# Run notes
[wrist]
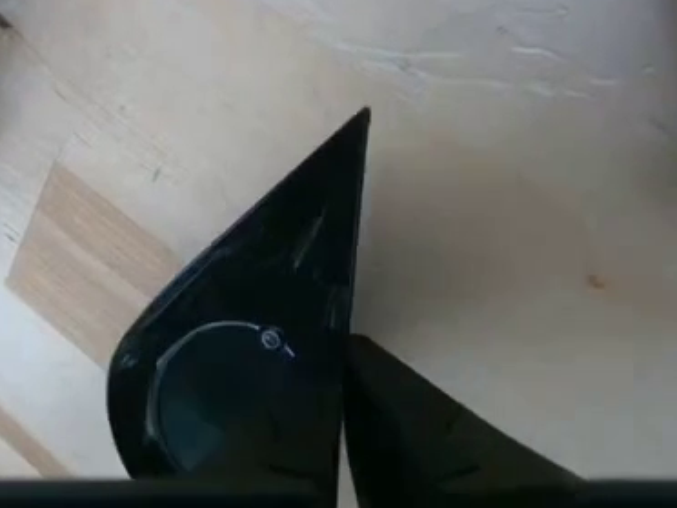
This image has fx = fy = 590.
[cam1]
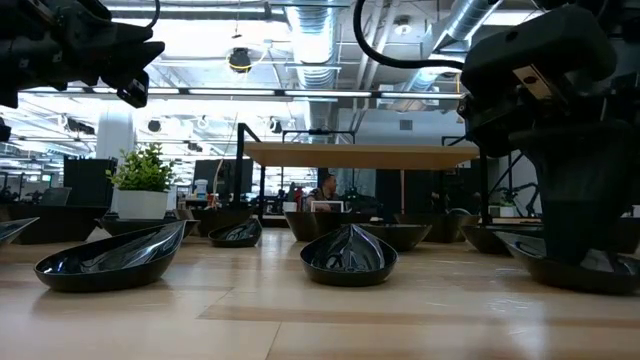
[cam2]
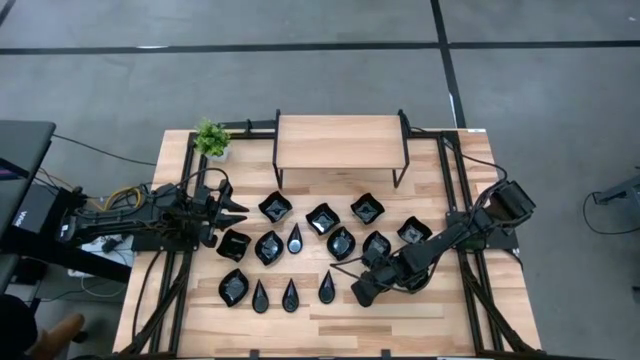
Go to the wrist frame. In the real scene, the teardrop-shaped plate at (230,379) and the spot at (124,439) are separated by 1 inch, point to point.
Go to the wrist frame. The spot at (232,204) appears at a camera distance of 5 inches.
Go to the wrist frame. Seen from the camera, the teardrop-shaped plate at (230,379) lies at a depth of 4 inches.
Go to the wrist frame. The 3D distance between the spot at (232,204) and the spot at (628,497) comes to 4 inches.
